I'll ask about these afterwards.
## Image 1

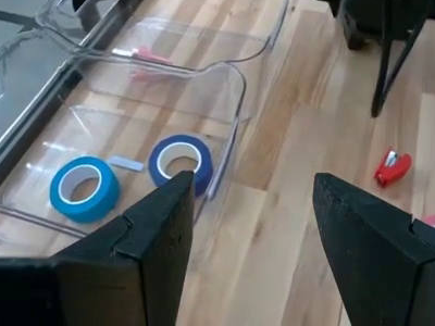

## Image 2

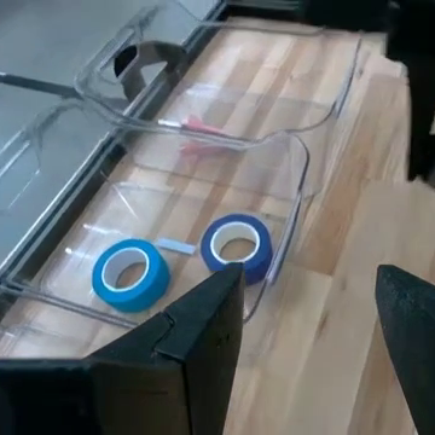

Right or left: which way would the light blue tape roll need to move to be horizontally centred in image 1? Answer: Right.
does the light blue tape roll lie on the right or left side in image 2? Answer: Left.
